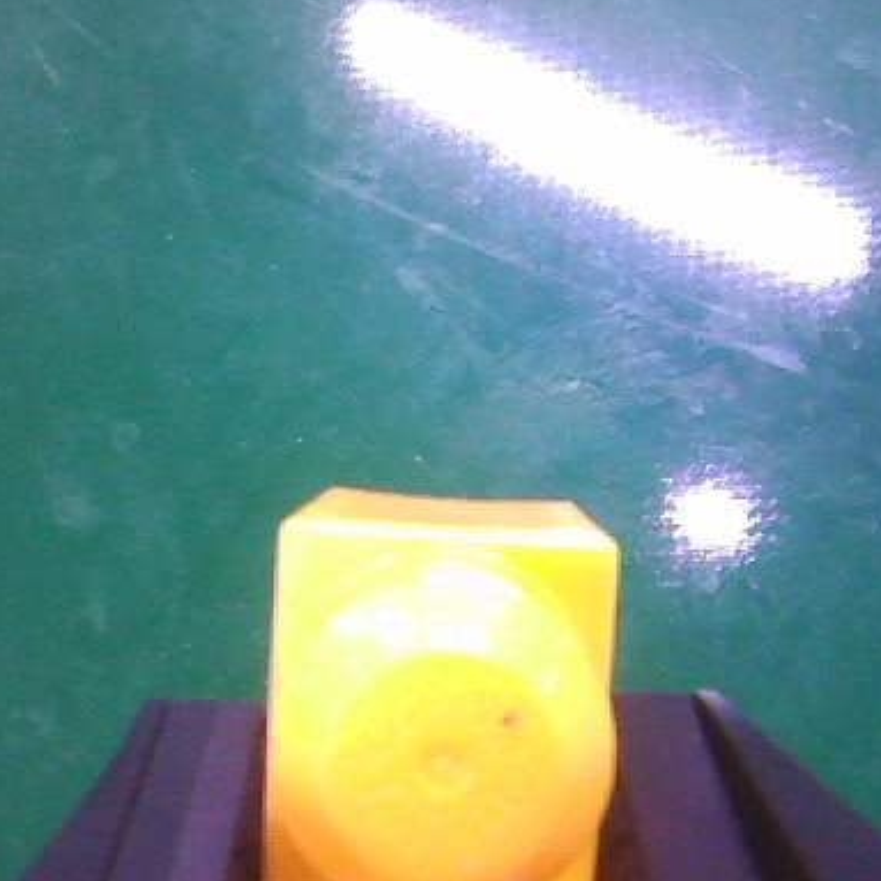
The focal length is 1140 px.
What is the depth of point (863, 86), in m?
0.35
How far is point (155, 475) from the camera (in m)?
0.31
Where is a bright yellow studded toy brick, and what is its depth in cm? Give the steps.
Position in the image: (442, 636)
Edge pixels: (268, 777), (608, 791)
Span in pixels = √((608 − 268)² + (791 − 777)²) = 340 px
Real span ≈ 3.0 cm
Distance = focal length × real span ÷ span in pixels = 1140 × 3.0 ÷ 340 = 10.1 cm
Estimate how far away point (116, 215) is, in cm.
33.3
